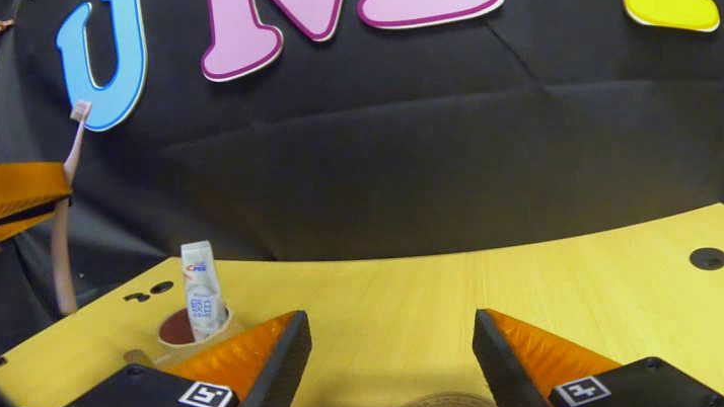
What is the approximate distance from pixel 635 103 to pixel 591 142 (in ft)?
0.275

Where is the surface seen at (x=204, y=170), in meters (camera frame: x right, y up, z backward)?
(-0.250, 0.054, -0.473)

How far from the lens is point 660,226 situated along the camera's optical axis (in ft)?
1.048

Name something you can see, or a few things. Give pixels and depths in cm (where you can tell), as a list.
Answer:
- cup (182, 331)
- wooden table (596, 308): 25.5 cm
- white toothpaste tube (201, 289)
- toothbrush (61, 246)

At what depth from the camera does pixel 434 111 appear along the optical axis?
1.139ft

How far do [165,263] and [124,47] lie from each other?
0.502 metres

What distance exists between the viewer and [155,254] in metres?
0.644

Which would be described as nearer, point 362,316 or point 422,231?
point 362,316

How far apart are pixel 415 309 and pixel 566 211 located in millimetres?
240

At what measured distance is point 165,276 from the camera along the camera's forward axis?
55.5 cm

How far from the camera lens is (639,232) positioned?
331 millimetres

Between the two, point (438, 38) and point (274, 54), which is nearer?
point (438, 38)

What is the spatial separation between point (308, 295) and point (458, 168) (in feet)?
0.903

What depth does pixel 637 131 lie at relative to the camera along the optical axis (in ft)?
0.944

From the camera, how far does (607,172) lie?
32.7 centimetres

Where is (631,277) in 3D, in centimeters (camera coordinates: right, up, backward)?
(29.7, -10.5, -26.7)

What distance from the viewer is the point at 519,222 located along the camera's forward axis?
0.395m
